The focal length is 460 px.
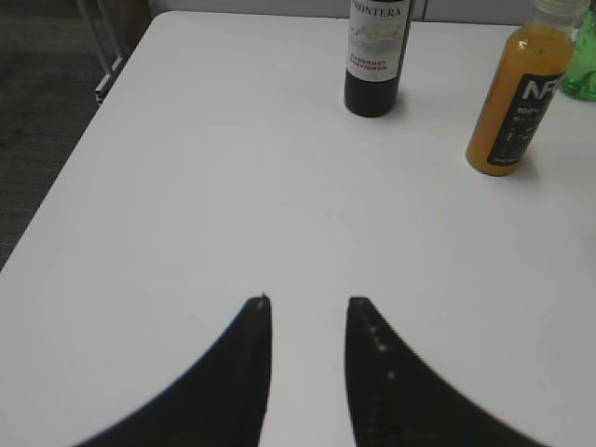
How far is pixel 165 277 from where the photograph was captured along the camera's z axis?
38.8 cm

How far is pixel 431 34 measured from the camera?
635 mm

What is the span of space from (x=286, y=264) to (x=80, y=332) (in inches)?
6.68

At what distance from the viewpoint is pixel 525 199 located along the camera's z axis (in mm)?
434

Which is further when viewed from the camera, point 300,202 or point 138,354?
point 300,202

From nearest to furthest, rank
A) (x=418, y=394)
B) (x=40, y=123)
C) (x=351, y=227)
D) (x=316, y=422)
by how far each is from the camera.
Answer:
(x=418, y=394), (x=316, y=422), (x=351, y=227), (x=40, y=123)

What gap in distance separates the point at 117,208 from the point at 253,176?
134 millimetres

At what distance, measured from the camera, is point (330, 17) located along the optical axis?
68.2cm

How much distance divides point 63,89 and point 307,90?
1.461 meters

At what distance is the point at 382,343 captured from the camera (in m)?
0.093

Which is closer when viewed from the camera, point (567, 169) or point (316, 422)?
point (316, 422)

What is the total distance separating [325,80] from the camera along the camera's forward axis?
574 millimetres

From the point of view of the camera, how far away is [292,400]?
32.1 cm

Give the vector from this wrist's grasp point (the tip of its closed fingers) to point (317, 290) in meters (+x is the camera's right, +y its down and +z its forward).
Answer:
(0.011, 0.033, 0.257)

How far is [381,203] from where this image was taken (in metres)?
0.437

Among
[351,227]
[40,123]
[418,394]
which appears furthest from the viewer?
[40,123]

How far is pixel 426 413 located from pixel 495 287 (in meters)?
0.338

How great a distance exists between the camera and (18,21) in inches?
80.64

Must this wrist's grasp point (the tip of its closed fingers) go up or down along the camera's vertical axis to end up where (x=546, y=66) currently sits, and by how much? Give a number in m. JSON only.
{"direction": "up", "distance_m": 0.145}

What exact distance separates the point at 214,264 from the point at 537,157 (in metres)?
0.340

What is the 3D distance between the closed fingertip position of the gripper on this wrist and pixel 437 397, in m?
0.050

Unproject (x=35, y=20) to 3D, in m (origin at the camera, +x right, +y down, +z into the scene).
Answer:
(-1.173, -0.840, 2.042)

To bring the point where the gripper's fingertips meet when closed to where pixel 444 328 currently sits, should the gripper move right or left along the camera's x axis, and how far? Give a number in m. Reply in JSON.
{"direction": "right", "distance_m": 0.108}

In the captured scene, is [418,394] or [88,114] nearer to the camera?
[418,394]

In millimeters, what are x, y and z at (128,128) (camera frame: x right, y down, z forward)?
(-196, -94, 525)

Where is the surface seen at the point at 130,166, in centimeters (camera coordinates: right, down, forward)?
(-17.8, -4.6, 48.1)

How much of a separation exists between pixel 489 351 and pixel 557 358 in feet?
0.156
